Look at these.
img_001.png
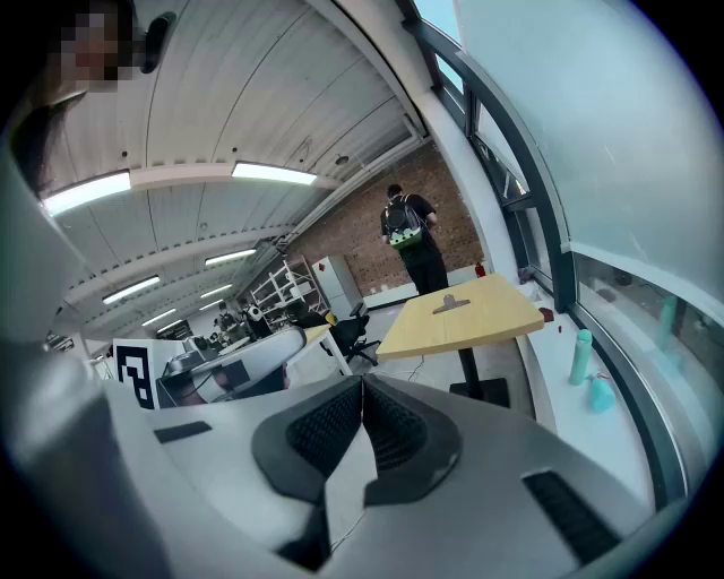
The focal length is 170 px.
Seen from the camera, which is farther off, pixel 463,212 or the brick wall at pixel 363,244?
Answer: The brick wall at pixel 363,244
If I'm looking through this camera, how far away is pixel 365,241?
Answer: Roughly 3.25 m
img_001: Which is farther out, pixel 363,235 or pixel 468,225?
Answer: Pixel 363,235
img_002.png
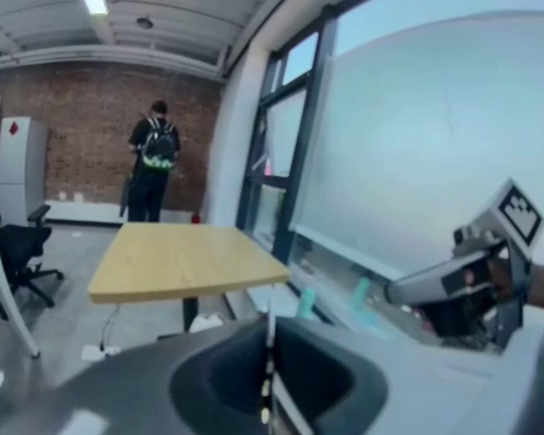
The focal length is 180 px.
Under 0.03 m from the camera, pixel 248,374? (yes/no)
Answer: No
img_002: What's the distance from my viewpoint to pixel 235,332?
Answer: Roughly 0.08 m
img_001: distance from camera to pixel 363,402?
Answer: Roughly 0.10 m
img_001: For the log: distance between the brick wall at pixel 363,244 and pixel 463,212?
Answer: Roughly 1.87 m
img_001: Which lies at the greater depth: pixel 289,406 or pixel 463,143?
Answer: Pixel 463,143
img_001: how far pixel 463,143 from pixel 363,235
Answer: Roughly 2.26 m
